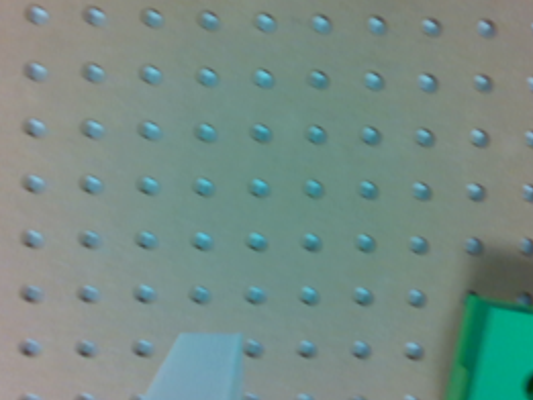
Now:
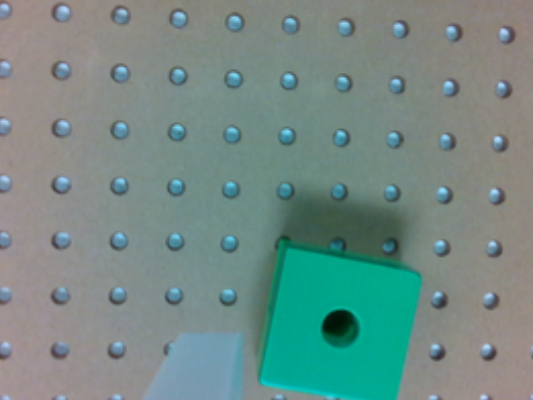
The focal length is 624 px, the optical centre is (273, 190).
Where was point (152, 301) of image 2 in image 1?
[339, 354]
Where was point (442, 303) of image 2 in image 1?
out of view
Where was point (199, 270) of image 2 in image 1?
[386, 324]
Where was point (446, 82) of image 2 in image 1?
out of view
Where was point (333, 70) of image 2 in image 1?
[524, 126]
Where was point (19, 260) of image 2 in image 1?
[216, 313]
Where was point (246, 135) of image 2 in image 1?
[435, 192]
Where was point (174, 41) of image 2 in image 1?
[367, 101]
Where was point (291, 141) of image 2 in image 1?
[479, 197]
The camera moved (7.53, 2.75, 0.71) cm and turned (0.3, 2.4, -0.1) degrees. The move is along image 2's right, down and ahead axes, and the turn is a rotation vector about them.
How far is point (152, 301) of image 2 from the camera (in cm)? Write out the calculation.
In image 1: (339, 354)
Lens distortion: small
Corrected for the turn = (339, 354) rotated by (-0.3, -2.4, 0.1) degrees = (312, 357)
Parallax in x = 312 - 152 = 160 px
Pixels from centre = 312 - 273 = 39 px
Depth = (focal length * move right - pixels from centre * move ahead) / parallax = (624 * 7.53 - 39 * 0.71) / 160 = (4698.72 - 27.69) / 160 = 4671.03 / 160 = 29.2 cm
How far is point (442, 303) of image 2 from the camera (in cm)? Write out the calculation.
In image 1: out of view, so can't triangulate
Estimated depth ~ 30.2 cm
